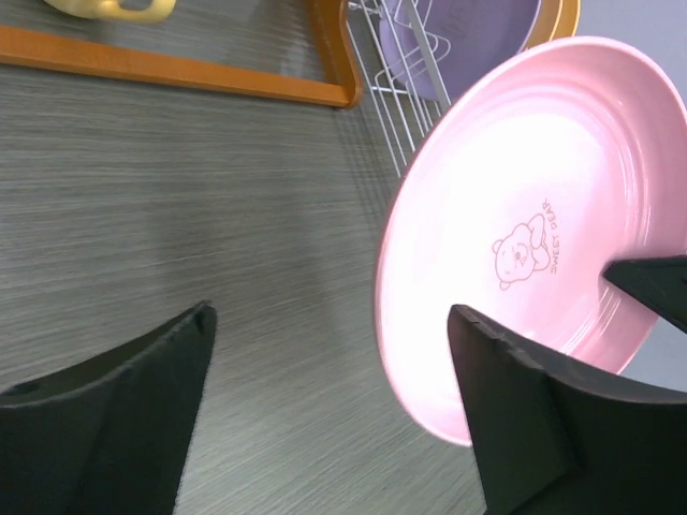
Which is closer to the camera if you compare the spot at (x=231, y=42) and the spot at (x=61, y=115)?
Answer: the spot at (x=61, y=115)
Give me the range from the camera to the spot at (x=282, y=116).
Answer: 408 mm
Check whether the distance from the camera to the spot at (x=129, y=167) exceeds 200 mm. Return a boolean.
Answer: true
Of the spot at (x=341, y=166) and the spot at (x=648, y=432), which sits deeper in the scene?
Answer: the spot at (x=341, y=166)
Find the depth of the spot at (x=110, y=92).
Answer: 301 mm
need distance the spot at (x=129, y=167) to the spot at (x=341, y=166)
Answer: 213 mm
